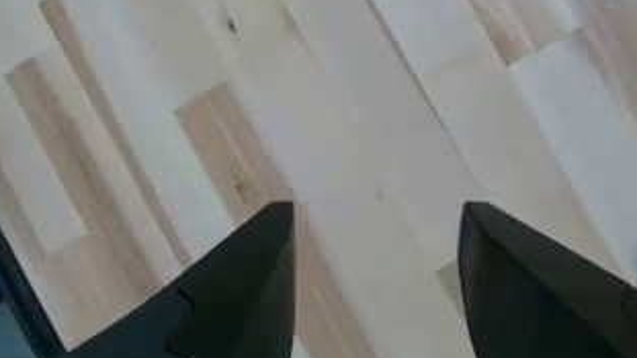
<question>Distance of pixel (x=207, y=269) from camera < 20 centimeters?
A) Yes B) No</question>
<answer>A)</answer>
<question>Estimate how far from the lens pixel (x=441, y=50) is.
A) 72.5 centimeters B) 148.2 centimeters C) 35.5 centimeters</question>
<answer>C)</answer>
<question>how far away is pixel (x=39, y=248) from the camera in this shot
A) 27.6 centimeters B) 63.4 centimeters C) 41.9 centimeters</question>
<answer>C)</answer>
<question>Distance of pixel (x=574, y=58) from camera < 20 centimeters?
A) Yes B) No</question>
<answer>B)</answer>
